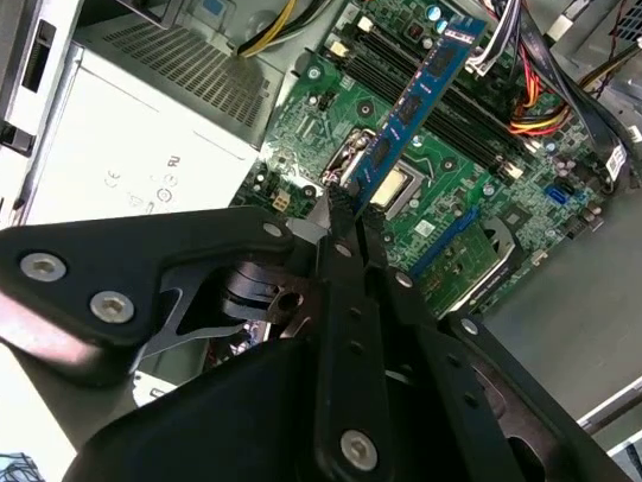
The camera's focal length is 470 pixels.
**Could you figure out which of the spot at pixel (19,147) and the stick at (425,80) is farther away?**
The spot at pixel (19,147).

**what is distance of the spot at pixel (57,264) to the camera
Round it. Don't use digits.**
Seven centimetres.

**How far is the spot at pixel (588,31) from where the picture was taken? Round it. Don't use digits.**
Thirty-one centimetres.

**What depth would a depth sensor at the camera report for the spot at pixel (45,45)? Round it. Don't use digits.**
Seventeen centimetres.

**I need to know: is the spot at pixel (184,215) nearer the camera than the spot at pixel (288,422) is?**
No.

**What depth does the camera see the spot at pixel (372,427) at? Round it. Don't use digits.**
Seven centimetres.

